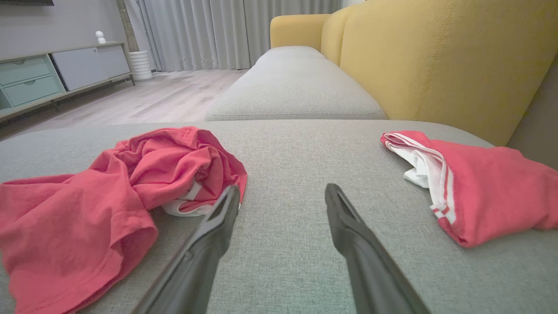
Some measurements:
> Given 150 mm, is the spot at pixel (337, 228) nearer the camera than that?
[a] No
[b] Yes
b
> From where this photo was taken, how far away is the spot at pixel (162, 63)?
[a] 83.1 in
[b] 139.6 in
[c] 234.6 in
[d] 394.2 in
b
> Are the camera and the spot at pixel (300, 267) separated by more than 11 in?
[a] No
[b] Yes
a
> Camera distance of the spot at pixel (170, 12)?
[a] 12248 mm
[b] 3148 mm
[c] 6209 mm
b
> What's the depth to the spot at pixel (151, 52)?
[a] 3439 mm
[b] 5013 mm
a
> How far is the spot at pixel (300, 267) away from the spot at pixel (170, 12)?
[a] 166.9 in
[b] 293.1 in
a
